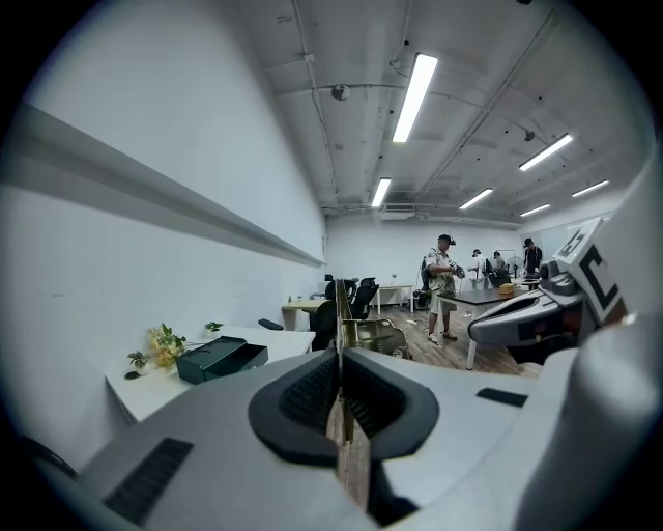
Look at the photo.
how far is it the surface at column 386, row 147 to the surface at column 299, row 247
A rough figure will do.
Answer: About 8 ft
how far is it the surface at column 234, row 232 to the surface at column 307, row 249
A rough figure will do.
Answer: About 5 ft
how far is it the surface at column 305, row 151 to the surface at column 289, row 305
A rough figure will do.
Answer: About 8 ft
